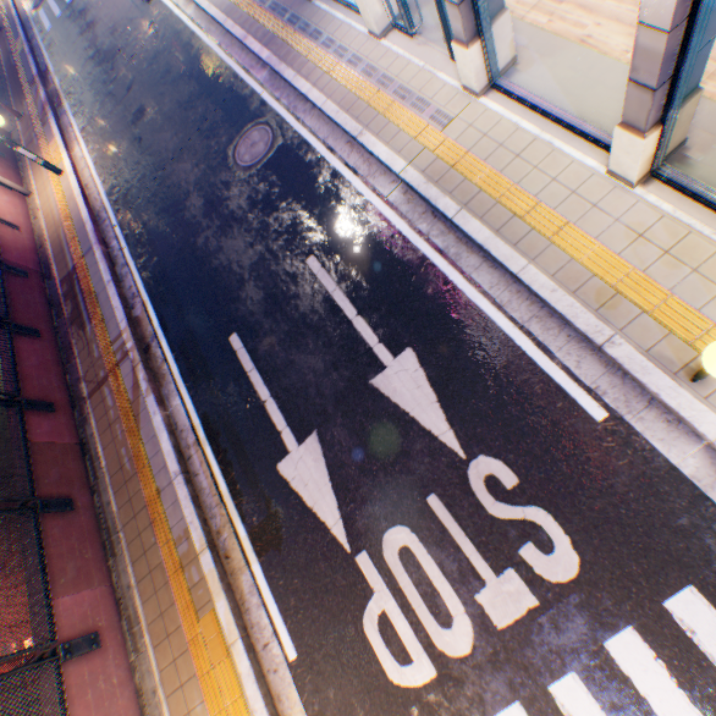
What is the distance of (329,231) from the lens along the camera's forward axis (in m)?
7.13

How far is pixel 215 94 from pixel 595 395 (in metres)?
11.2

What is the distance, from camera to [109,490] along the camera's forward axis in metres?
7.80

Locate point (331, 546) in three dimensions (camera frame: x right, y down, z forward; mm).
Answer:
(-365, 2675, 5658)

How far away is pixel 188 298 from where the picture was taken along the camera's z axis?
27.9 feet

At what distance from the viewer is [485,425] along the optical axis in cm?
508

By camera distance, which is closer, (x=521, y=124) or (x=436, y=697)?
(x=436, y=697)

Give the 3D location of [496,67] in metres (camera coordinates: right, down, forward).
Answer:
(2.14, -4.48, 5.84)

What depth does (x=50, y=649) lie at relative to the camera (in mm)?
5974

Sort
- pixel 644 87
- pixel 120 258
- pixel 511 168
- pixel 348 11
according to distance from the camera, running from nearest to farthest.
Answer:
pixel 644 87 < pixel 511 168 < pixel 348 11 < pixel 120 258

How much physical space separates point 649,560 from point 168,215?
36.3ft

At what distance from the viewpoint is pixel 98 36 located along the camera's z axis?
48.9 feet

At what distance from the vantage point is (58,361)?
9.52 m

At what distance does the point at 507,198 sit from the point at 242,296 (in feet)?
16.7

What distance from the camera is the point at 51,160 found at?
13.3 m

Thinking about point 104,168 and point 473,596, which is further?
point 104,168

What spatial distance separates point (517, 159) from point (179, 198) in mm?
7930

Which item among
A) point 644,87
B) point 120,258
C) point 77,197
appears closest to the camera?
point 644,87

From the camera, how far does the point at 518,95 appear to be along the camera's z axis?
18.6 ft

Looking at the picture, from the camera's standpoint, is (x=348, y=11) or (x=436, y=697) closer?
(x=436, y=697)

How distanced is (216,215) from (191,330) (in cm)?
270

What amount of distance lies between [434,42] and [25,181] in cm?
1465

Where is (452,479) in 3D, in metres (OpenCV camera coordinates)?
(1.24, 1.58, 5.11)
